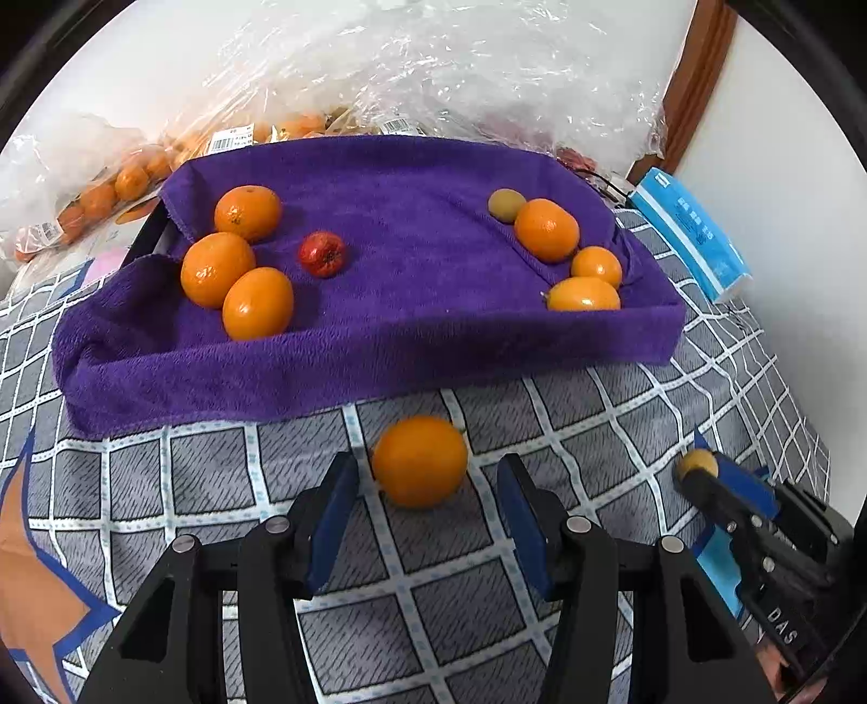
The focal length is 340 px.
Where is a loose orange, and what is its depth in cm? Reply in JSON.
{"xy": [420, 460], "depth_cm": 10.5}
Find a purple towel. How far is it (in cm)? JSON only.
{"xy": [412, 302], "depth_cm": 16.6}
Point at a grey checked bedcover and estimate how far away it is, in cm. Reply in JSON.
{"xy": [488, 595], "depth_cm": 10.3}
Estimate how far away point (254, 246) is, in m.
0.169
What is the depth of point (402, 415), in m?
0.135
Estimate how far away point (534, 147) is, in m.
0.266
